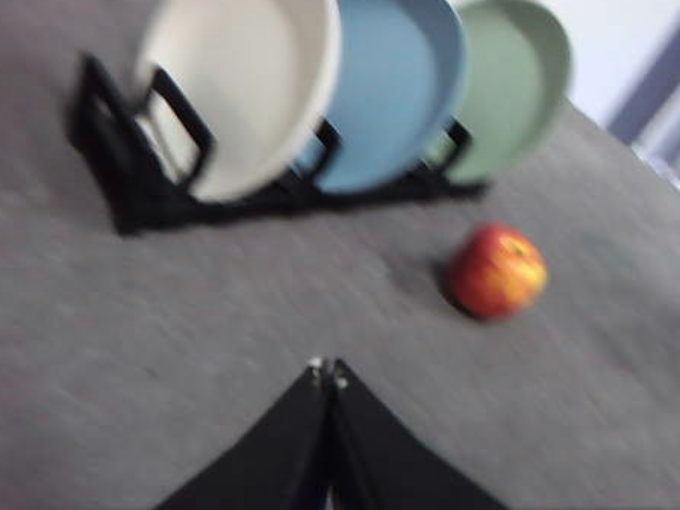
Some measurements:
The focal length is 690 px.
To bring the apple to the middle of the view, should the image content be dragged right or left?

left

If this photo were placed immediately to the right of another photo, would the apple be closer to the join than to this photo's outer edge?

no

